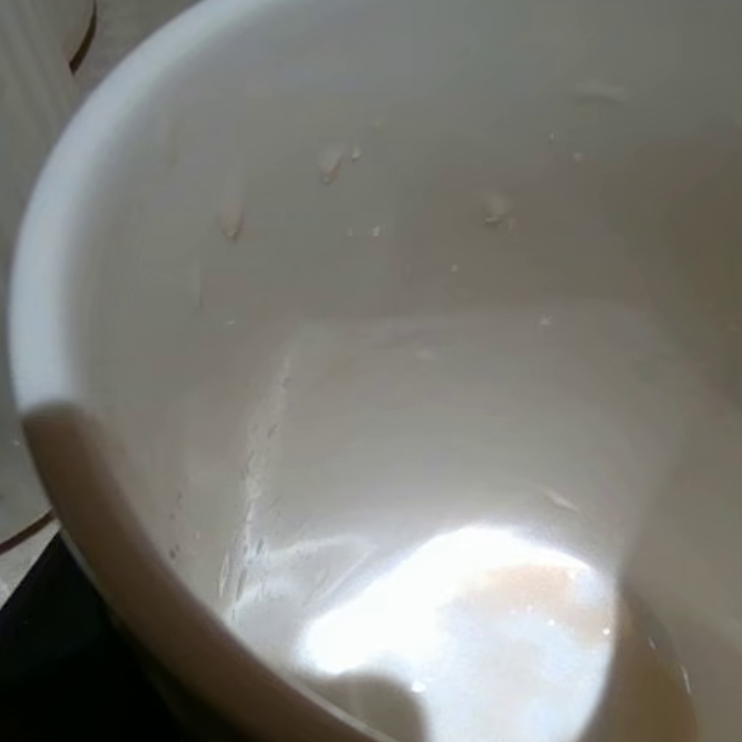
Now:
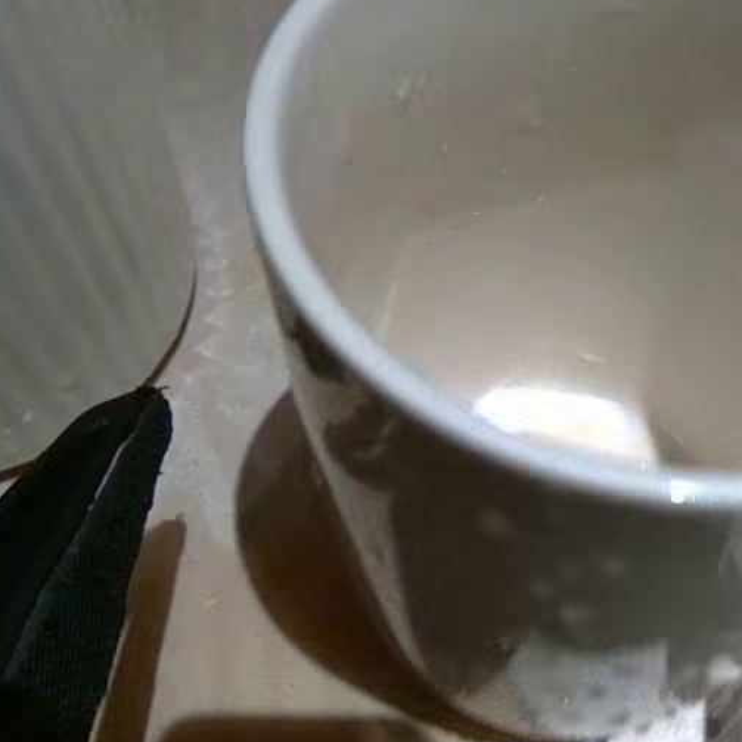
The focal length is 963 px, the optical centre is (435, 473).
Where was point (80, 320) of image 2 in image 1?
[3, 435]
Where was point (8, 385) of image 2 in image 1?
out of view
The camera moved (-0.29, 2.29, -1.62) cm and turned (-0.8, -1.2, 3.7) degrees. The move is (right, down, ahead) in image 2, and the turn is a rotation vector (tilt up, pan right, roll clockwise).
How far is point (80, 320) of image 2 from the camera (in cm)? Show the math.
In image 1: (3, 435)
Lens distortion: small
With the camera's turn undone = (3, 435) rotated by (0.8, 1.2, -3.7) degrees = (25, 449)
Shift in y = 449 − 320 = 129 px
Pixels from centre = 449 − 473 = -24 px
Depth = (focal length × move down − pixels from centre × move ahead) ÷ shift = (963 × 2.29 − (-24) × (-1.62)) ÷ 129 = (2205.27 − 38.88) ÷ 129 = 2166.39 ÷ 129 = 16.8 cm
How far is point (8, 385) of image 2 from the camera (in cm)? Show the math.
In image 1: out of view, so can't triangulate
Estimated depth ≈ 16.7 cm
